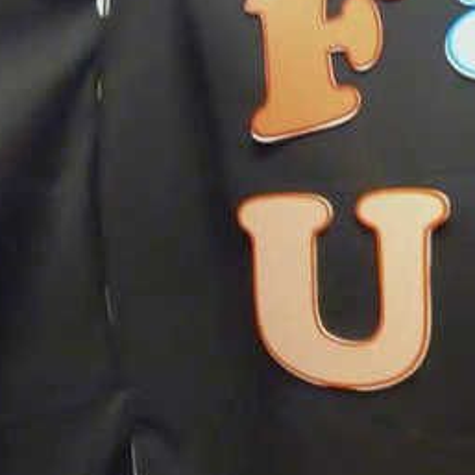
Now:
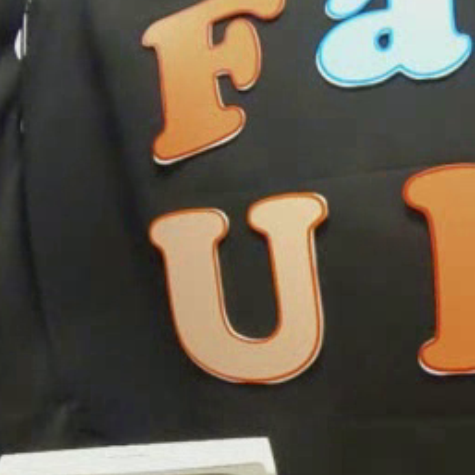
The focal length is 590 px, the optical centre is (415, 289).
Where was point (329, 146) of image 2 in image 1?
[452, 142]
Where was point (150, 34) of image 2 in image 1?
[256, 0]
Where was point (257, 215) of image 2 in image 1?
[368, 208]
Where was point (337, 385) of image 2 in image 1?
[431, 397]
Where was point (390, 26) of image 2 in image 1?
out of view
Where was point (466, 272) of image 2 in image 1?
out of view
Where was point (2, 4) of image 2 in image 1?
out of view
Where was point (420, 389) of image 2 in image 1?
out of view
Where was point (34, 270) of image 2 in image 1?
[100, 245]
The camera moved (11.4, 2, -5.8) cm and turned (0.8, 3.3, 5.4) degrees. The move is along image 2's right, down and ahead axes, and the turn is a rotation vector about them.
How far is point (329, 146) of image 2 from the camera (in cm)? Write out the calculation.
Same point in image 1: (452, 142)
Lens distortion: too large to triangulate
Depth by eye ≈ 83.7 cm
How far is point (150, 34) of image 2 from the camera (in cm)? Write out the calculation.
Same point in image 1: (256, 0)
Lens distortion: too large to triangulate
Depth by eye ≈ 91.9 cm
